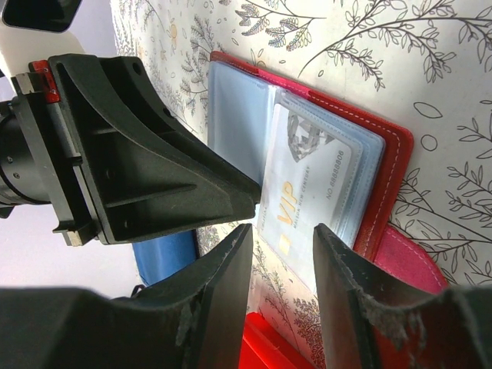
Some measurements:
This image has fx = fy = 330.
Is the dark red folding card holder seen at (394,164) found to the left or right of the credit card seen at (304,193) in this wrist-cam image?
Options: left | right
right
If the gripper travels 5 cm the way it's pointing, do its fingertips stop short of the point level with the credit card seen at (304,193)?
Options: No | Yes
No
